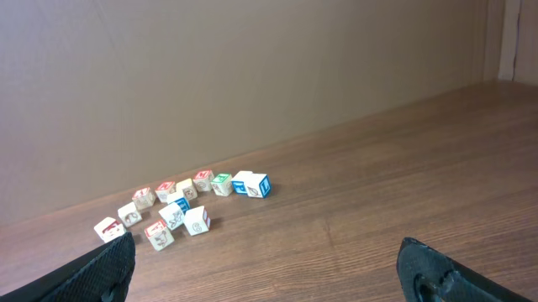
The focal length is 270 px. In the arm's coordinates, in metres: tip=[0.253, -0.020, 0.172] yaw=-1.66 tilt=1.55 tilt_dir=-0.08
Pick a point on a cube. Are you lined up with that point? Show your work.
Cube: pixel (157, 231)
Where the gripper would land if lowered straight down: below the picture
Error right in the picture: about -0.218 m
Error up in the picture: about 0.242 m
Picture right, in the arm's axes = (cos(yaw), sin(yaw)) = (cos(-1.66), sin(-1.66)) = (-0.089, -0.996)
Picture up, in the arm's axes = (-sin(yaw), cos(yaw)) = (0.996, -0.089)
Move = error right * picture right + error up * picture up = -0.218 * (-0.089, -0.996) + 0.242 * (0.996, -0.089) = (0.260, 0.196) m
Goal = tip + move = (0.253, -0.020) + (0.260, 0.196) = (0.513, 0.176) m
Distance to move = sqrt(0.260^2 + 0.196^2) = 0.326 m
Lined up (within 0.02 m)? 0.326 >= 0.02, so no
